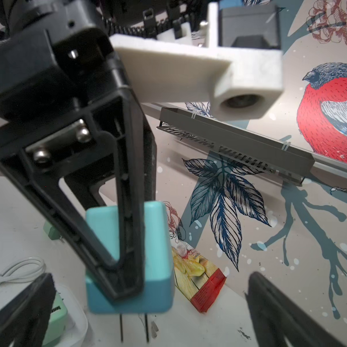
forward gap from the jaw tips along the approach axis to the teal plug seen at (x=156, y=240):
7 millimeters
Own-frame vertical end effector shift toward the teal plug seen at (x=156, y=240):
Up
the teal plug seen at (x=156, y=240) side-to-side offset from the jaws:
4 millimeters right
